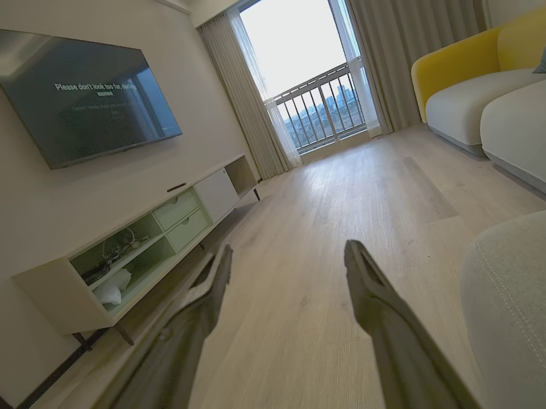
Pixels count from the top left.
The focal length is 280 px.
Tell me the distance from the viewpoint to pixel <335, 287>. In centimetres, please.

106.4 cm

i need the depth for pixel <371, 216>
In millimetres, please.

1482 mm

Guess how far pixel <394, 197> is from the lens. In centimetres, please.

158.0 cm

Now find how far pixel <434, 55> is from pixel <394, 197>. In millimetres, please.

1586 mm

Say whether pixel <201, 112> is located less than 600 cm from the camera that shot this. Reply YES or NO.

YES

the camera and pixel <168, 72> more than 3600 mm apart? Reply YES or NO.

NO

